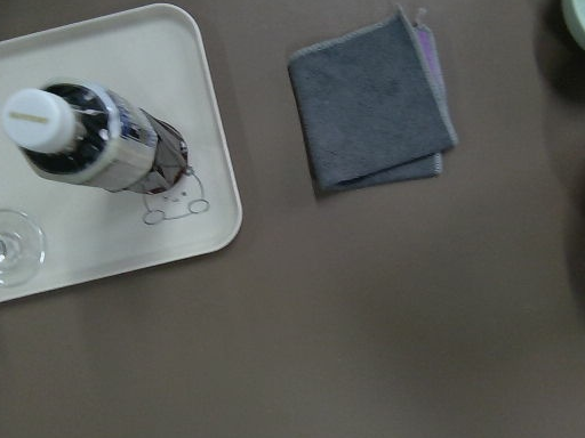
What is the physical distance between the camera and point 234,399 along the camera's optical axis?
0.477 metres

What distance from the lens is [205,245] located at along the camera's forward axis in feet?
1.542

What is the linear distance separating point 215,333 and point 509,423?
0.915ft

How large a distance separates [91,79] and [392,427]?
1.349ft

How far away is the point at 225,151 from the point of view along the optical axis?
46.4 cm

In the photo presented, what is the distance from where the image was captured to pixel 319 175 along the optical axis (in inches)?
17.64

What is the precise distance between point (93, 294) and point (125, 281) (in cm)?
3.2

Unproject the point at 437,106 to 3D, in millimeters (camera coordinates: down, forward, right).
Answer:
(-97, 454, 124)

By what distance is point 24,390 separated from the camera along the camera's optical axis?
481 millimetres

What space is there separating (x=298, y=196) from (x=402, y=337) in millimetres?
158

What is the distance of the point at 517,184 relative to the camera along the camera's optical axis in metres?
0.467

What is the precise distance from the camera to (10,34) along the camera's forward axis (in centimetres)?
47.3

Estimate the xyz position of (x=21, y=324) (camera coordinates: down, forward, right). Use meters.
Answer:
(0.096, 0.480, -0.245)

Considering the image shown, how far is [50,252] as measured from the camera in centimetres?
47.4

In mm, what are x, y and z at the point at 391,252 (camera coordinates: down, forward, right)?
(30, 471, 88)

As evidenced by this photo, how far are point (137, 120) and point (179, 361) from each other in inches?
9.33

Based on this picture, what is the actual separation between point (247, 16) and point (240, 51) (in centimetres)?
3.1

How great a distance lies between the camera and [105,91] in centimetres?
30.4
